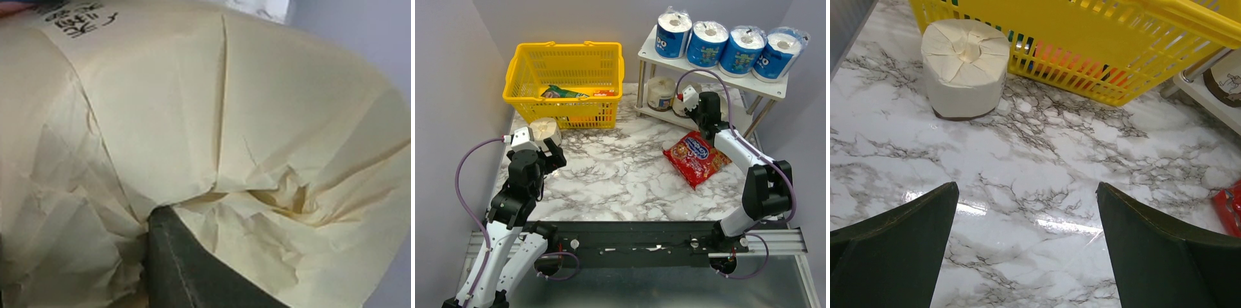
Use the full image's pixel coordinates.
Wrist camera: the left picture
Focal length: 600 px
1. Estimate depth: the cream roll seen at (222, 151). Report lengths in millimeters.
141 mm
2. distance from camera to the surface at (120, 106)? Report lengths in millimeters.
127 mm
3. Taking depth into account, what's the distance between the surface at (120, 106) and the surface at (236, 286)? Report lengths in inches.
2.0 in
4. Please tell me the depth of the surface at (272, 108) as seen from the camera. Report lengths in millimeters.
147 mm
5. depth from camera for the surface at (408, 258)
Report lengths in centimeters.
43.2 cm
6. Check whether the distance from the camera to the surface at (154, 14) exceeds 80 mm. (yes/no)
yes
